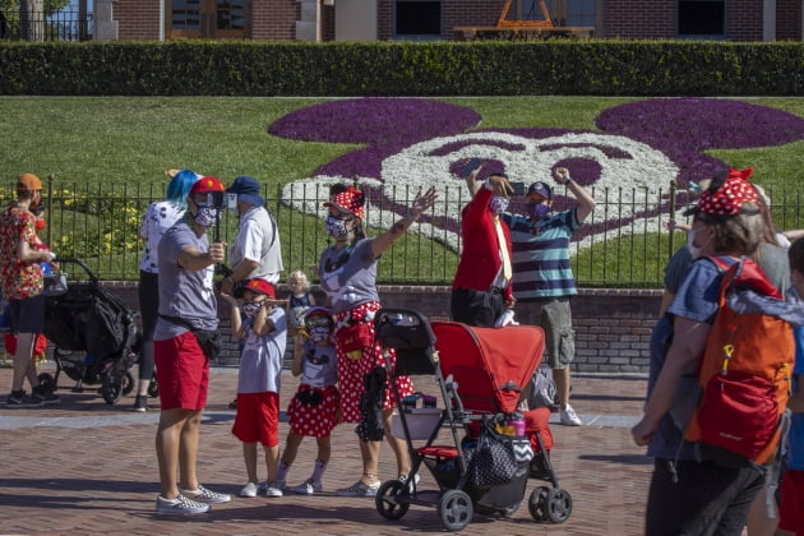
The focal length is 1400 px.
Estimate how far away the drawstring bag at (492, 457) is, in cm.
725.4
